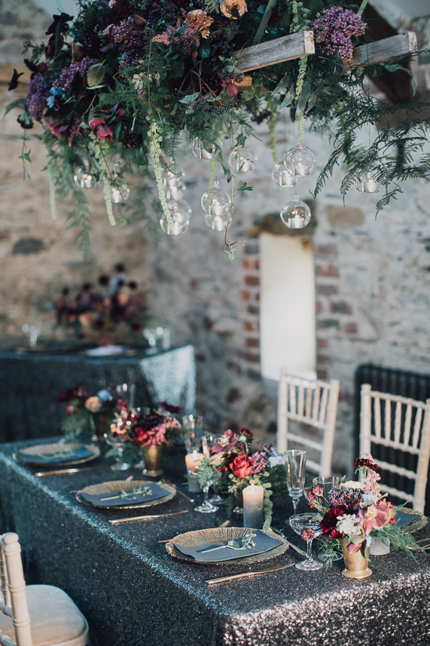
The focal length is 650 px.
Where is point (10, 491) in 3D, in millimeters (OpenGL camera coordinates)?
(-764, -632, -2435)

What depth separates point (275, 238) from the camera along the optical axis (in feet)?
13.3

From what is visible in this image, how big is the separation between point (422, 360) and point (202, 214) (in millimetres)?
1960

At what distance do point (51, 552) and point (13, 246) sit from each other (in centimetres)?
293

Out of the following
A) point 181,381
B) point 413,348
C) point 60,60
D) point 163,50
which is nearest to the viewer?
point 163,50

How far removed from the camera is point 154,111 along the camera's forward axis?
5.47ft

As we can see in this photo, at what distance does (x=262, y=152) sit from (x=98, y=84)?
2364 mm

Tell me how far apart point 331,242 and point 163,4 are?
208 centimetres

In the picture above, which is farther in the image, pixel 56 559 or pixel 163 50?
pixel 56 559

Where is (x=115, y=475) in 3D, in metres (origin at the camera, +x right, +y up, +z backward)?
(-0.34, -0.52, -2.22)

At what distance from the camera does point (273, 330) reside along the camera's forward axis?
418cm

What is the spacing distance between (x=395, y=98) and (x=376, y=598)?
199 cm

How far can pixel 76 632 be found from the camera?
178cm

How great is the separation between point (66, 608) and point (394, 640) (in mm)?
918

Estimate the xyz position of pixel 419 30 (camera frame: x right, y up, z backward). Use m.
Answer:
(0.91, 1.30, -2.87)

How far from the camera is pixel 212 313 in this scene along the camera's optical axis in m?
4.44

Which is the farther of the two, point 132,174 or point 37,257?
point 37,257

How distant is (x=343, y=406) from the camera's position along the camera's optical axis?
11.4ft

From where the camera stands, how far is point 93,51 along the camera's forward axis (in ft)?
5.76

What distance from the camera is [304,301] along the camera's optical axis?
4050 millimetres

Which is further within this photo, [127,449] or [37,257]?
[37,257]

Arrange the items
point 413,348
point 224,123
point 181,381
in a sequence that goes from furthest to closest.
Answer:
point 181,381
point 413,348
point 224,123

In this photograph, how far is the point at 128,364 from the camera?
3.85 metres
